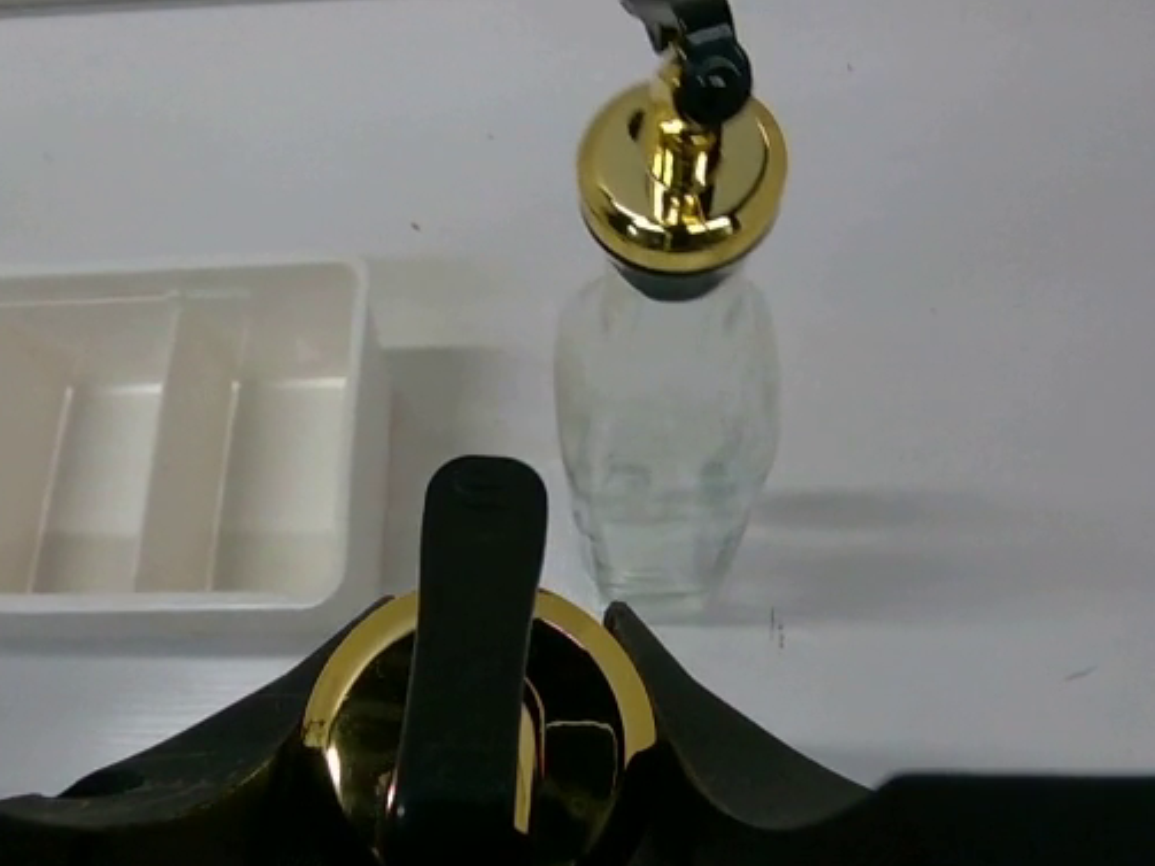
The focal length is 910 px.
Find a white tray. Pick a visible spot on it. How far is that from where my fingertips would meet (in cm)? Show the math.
Where the fingertips would meet: at (501, 619), depth ≈ 14.9 cm
White tray: at (106, 453), depth ≈ 43.3 cm
Forward = object depth − fingertip depth = 43.3 − 14.9 = 28.4 cm
Right of the fingertips ≈ -20.2 cm
Down from the fingertips ≈ -4.3 cm
Straight-line distance = √(forward² + right² + down²) = √(28.4² + (-20.2)² + (-4.3)²) = 35.1 cm
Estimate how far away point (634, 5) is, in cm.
12.9
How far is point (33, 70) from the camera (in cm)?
52.4
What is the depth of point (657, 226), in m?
0.15
